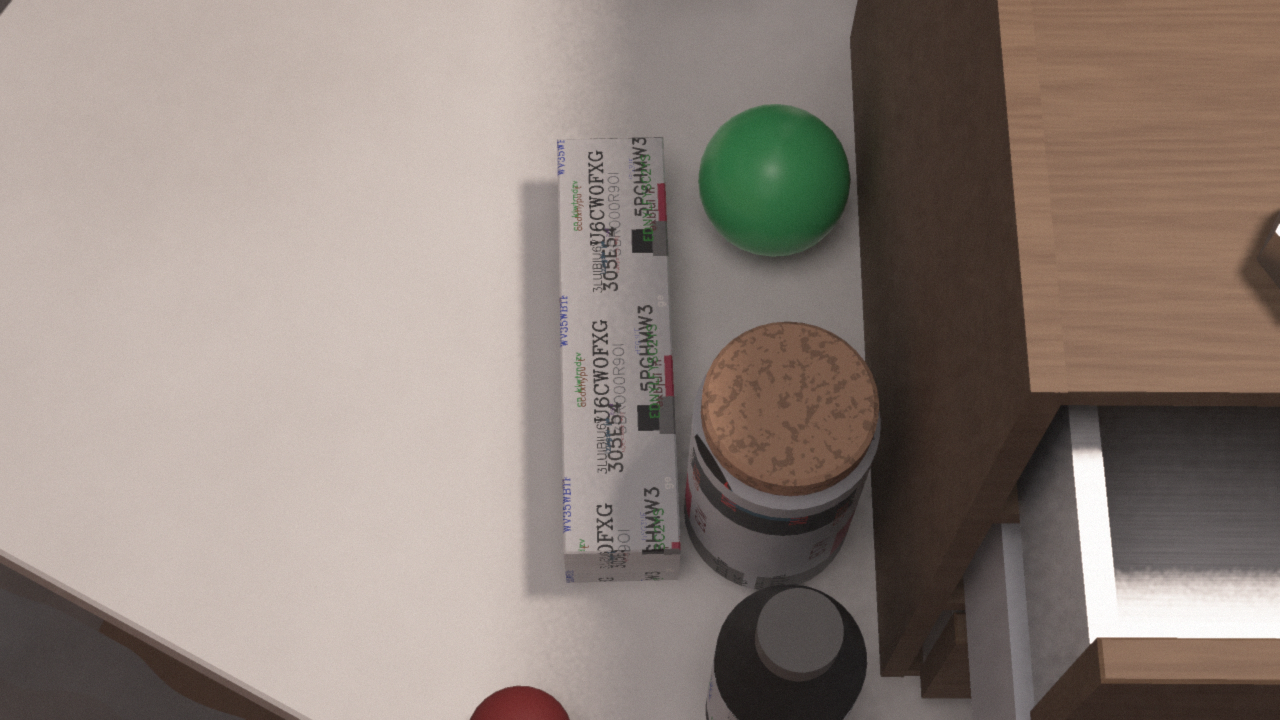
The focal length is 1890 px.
| the jar at (779, 453) observed depth (inches) | 26.6 |
| the bottle at (787, 658) distance to camera (inches) | 25.6 |
| d_depth(the spot at pixel (887, 612), the spot at pixel (1174, 280)) (inches) | 9.9 |
| distant one of the box at (616, 363), the spot at pixel (793, 426) | box at (616, 363) |
| the jar at (779, 453) distance from the ball at (774, 180) (inches) | 6.4 |
| less depth (the spot at pixel (545, 388) vs the spot at pixel (772, 441)) | spot at pixel (772, 441) |
